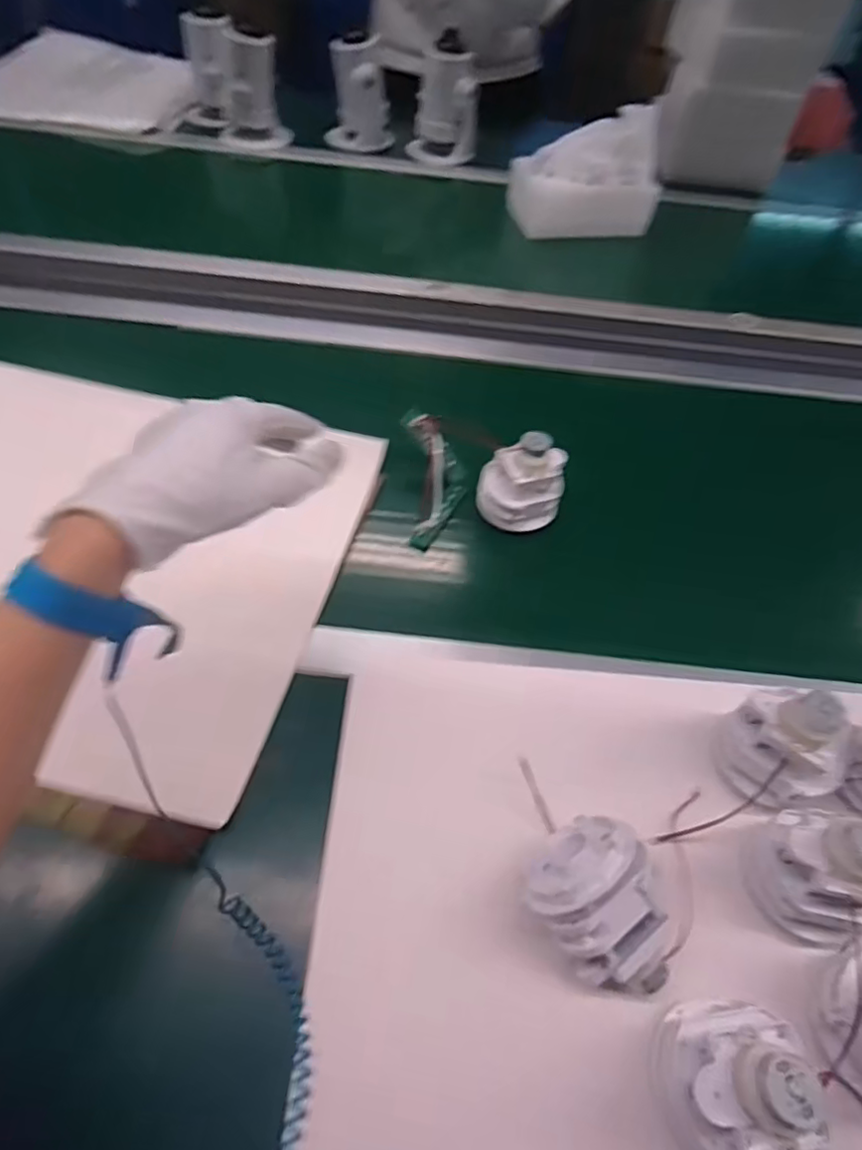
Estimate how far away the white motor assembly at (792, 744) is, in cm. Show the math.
Opposite edges: (713, 748), (849, 748)
Actual size ≈ 8.8 cm
Apparent size = 849 − 713 = 136 px
Focal length ≈ 600 px
Distance = focal length × actual size / apparent size = 600 × 8.8 / 136 = 38.8 cm
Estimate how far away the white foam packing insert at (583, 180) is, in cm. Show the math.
Opposite edges: (506, 190), (661, 190)
Actual size ≈ 24.0 cm
Apparent size = 661 − 506 = 155 px
Distance = focal length × actual size / apparent size = 600 × 24.0 / 155 = 92.9 cm
